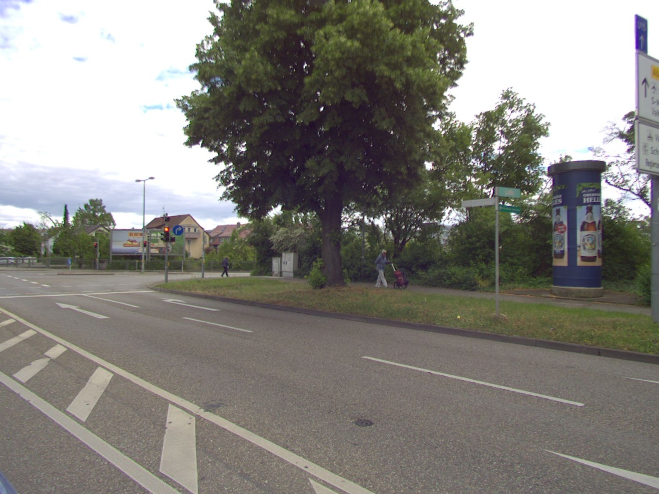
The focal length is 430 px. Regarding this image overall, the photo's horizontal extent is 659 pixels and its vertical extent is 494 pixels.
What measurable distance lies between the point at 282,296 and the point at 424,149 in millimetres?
6347

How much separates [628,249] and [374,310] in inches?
462

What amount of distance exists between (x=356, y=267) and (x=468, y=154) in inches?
301

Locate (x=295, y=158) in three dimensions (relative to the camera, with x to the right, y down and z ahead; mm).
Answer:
(-1142, -2857, 14358)

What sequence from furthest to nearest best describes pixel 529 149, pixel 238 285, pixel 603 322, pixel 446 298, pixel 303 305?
pixel 529 149 > pixel 238 285 > pixel 303 305 > pixel 446 298 > pixel 603 322

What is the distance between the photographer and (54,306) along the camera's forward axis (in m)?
11.2

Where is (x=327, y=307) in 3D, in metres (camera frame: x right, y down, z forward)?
(-0.05, 1.62, 11.88)

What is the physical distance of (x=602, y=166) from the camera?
544 inches

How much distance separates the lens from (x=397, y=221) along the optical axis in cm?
2184

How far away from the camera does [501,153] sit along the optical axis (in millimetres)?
20419

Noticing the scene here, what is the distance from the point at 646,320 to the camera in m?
7.94

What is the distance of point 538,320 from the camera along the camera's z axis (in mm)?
8736

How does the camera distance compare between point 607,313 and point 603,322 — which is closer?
point 603,322

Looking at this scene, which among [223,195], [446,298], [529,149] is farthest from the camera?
[529,149]

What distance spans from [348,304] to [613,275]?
10709 millimetres

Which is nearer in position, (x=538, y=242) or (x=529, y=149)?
(x=538, y=242)

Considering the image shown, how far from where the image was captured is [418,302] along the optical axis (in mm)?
10912

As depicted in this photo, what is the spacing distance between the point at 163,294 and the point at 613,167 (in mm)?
16569

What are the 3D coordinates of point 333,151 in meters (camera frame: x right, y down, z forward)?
(0.12, -2.79, 12.92)

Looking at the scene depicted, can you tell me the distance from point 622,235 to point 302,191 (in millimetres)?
11878

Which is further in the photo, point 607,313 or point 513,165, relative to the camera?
point 513,165

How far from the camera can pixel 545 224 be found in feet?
58.1

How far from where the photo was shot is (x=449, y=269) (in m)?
17.6
